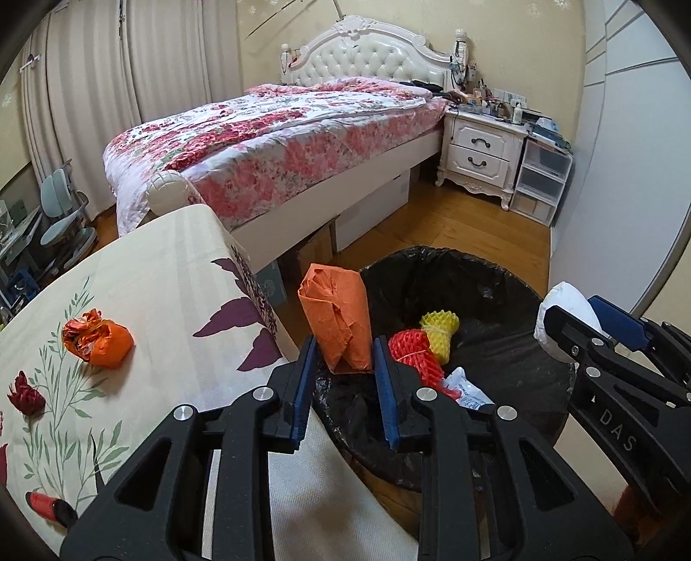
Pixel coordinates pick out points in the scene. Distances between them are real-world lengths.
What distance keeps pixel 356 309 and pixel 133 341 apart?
16.8cm

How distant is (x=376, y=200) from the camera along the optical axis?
123.3 centimetres

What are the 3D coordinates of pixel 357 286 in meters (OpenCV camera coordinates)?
(0.005, 0.004, 0.128)

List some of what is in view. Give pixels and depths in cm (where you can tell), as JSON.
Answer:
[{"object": "floral tablecloth", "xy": [173, 280], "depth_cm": 19.6}, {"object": "orange crumpled wrapper", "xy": [96, 339]}, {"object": "dark red scrap", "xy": [26, 395]}, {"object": "orange folded paper bag", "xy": [336, 323], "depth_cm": 11.3}, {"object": "red cylinder", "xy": [47, 508]}]

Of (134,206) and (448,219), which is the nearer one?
(134,206)

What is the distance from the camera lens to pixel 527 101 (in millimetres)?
1237

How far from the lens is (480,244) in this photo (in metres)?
1.236

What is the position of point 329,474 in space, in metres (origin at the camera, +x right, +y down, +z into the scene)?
(-0.008, 0.096, 0.104)

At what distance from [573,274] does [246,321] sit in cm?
101.1

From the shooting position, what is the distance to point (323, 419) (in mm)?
176

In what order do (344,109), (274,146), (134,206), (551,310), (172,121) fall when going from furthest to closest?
1. (172,121)
2. (344,109)
3. (274,146)
4. (134,206)
5. (551,310)

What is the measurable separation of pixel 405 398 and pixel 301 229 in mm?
824

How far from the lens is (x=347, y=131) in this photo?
0.801m

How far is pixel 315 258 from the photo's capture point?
41.12 inches

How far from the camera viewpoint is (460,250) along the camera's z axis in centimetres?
120.5

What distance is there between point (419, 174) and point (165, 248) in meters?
1.802

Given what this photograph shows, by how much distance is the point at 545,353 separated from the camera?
0.224m

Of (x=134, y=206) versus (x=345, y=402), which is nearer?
(x=345, y=402)
